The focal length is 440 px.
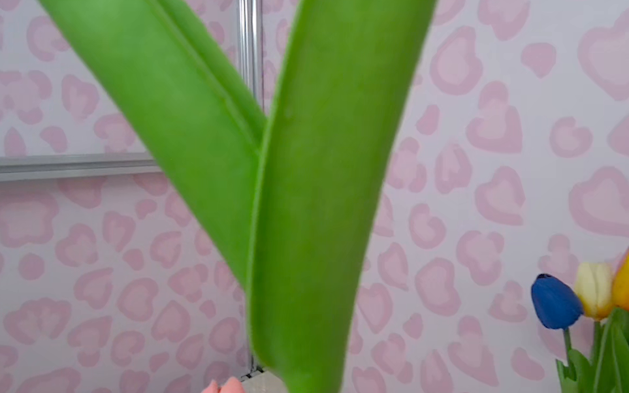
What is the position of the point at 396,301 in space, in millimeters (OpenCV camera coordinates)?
(120, 145, 630)

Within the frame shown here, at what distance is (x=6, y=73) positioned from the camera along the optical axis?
605 mm

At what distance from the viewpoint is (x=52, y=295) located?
65.8 centimetres

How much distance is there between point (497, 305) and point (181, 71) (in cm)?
52.6

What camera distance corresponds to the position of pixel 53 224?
0.65 meters

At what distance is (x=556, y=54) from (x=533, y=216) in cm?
15.7

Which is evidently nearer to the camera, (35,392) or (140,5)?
(140,5)

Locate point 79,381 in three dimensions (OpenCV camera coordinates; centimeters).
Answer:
(-38.5, 28.6, 68.9)

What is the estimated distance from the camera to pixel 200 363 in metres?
0.83

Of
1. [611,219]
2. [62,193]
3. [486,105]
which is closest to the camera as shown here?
[611,219]

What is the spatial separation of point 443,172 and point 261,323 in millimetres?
524

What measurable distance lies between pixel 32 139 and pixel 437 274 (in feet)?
1.95

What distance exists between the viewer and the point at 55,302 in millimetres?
660

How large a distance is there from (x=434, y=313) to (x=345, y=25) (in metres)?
0.57

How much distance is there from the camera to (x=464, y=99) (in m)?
0.54

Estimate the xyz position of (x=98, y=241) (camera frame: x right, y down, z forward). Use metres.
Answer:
(-0.346, 0.071, 0.695)

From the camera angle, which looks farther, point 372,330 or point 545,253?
point 372,330

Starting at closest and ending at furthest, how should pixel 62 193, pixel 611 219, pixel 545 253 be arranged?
pixel 611 219 → pixel 545 253 → pixel 62 193

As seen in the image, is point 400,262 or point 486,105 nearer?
point 486,105

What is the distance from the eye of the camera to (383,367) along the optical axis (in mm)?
655

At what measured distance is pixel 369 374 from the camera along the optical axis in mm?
679

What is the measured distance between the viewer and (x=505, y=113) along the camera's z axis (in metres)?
0.50

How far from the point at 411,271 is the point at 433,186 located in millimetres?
117
